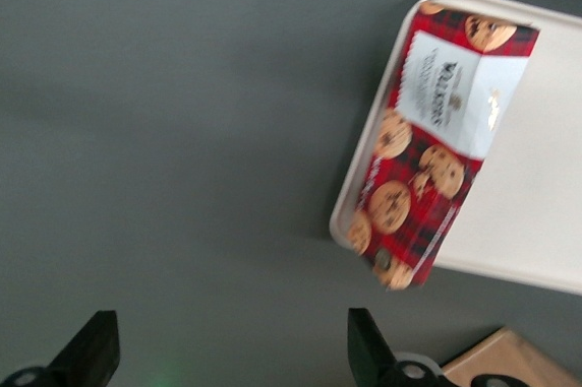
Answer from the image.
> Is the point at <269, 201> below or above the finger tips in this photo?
above
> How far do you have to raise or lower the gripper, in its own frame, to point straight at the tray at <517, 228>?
3.8 cm down
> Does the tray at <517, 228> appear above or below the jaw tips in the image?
above
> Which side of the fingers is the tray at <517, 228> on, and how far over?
29.4 cm right
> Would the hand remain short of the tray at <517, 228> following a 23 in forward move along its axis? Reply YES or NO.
NO
